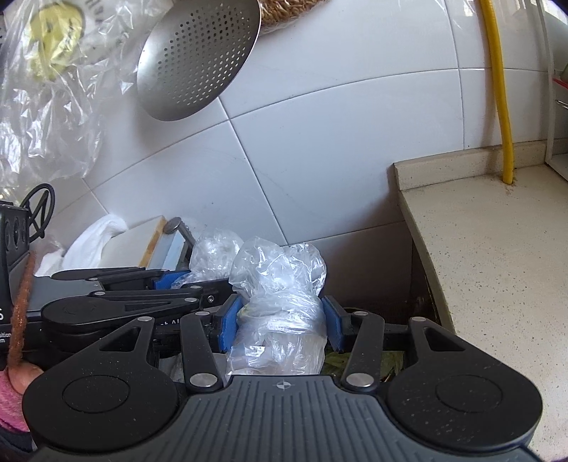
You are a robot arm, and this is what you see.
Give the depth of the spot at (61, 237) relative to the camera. 0.491 m
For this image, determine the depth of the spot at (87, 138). 0.235 m
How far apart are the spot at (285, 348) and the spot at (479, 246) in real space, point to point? 0.267 m
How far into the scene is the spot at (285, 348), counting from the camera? 0.110 m
